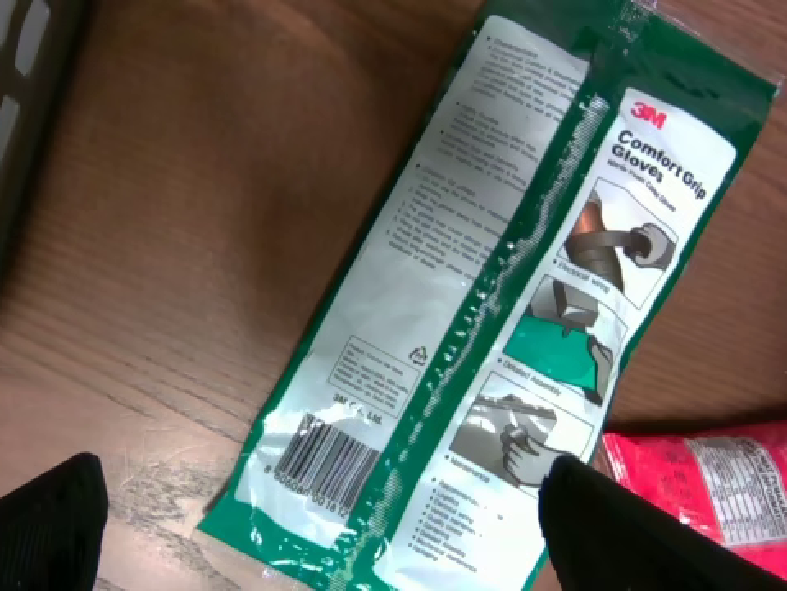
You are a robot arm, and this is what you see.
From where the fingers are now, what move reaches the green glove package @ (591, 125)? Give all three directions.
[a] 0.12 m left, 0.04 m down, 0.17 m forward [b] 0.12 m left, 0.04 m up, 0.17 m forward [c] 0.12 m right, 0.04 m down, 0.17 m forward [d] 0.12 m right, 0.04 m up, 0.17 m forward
d
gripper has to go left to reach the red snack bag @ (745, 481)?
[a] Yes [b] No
b
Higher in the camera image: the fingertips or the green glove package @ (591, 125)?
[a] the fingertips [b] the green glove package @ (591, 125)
b
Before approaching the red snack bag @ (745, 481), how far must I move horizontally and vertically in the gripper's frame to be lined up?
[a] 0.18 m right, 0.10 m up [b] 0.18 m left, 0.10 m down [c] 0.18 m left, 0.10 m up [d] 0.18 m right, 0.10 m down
d
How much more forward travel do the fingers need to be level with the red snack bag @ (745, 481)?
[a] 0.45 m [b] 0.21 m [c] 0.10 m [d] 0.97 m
c
